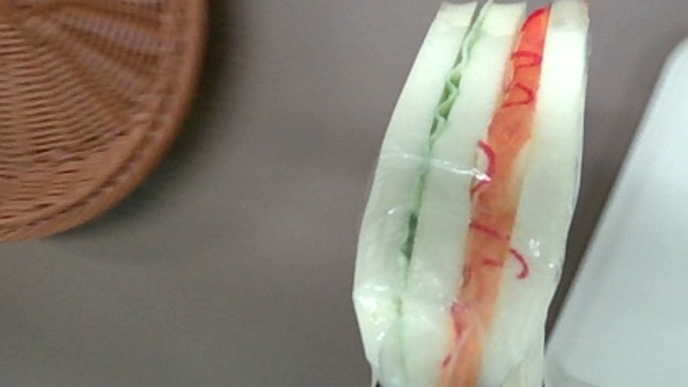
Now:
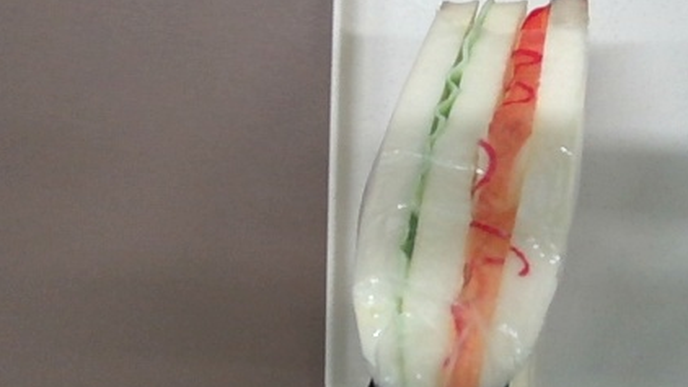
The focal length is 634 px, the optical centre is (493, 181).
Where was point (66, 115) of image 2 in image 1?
hidden
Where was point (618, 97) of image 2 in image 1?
out of view
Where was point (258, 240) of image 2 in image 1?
hidden
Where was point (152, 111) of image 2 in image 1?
hidden
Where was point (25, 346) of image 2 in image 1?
[332, 275]
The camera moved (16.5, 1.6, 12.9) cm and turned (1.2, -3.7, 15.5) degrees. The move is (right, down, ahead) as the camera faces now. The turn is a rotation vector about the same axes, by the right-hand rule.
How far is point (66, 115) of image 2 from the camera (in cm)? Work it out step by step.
In image 1: hidden, so can't triangulate
Depth ≈ 27.4 cm
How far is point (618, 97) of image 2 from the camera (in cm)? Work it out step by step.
In image 1: out of view, so can't triangulate
Depth ≈ 25.9 cm
